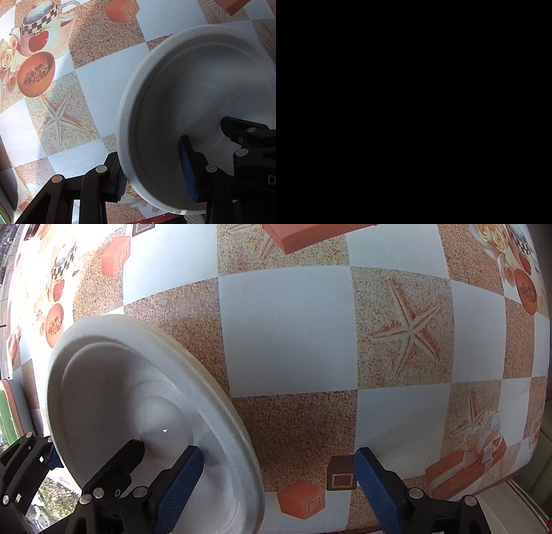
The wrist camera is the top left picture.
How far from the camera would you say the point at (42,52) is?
That's 20.2 cm.

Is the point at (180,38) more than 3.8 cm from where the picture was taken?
yes

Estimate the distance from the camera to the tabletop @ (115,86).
Depth: 21.4 cm.

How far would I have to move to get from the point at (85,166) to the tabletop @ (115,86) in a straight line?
roughly 13.7 cm

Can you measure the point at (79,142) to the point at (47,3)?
Just about 25.4 cm.

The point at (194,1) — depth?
Roughly 19.6 cm.

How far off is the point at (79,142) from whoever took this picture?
22.4 cm.

